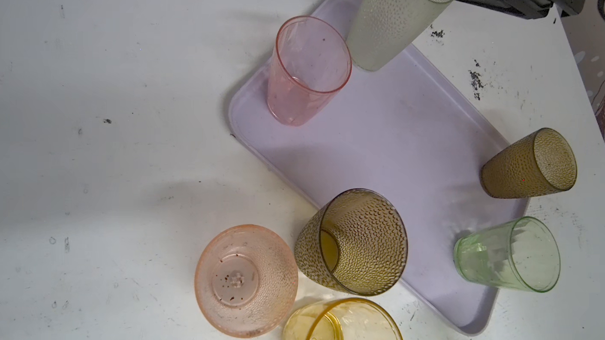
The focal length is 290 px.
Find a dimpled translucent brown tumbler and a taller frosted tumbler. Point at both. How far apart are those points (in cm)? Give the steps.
Dimpled translucent brown tumbler: pixel (534, 169), depth: about 32.8 cm
Taller frosted tumbler: pixel (402, 4), depth: about 28.1 cm
Difference in the image plane: about 22.0 cm
Depth difference = 32.8 - 28.1 = 4.7 cm
Total distance = sqrt(difference in the image plane^2 + depth difference^2) = sqrt(22.0^2 + 4.7^2) = 22.5 cm
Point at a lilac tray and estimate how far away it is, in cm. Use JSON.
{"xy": [399, 139], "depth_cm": 37.4}
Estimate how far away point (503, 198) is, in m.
0.39
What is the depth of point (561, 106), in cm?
50.6
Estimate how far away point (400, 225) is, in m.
0.23
